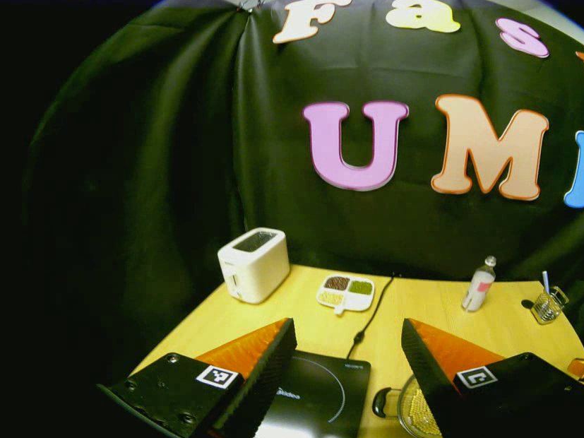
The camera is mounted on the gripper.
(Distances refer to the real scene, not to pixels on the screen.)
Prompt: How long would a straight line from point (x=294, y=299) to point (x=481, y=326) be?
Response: 54.3 centimeters

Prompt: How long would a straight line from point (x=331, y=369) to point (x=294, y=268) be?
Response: 48.3 centimeters

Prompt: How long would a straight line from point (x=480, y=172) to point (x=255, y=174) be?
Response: 72.5 centimeters

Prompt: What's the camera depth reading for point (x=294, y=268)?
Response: 79.5 centimeters

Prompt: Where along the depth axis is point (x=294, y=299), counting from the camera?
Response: 62.6 centimeters

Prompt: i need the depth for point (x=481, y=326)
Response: 37.1 centimeters

